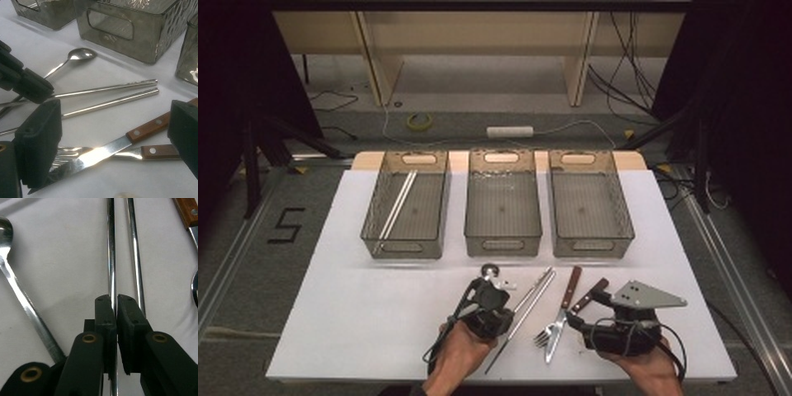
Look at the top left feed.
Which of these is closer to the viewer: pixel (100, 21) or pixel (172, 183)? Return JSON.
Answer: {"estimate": "pixel (172, 183)"}
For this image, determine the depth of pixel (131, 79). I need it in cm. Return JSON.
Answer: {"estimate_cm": 25.0}
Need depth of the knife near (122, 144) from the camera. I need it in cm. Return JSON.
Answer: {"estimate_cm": 18.2}
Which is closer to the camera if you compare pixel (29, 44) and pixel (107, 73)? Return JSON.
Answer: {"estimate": "pixel (107, 73)"}
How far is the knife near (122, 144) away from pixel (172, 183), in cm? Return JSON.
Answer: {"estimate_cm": 5.7}
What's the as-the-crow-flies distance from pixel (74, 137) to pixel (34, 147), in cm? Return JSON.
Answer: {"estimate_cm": 13.9}
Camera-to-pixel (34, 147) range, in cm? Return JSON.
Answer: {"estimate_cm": 6.5}
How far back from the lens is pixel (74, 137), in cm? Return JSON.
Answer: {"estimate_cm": 20.2}
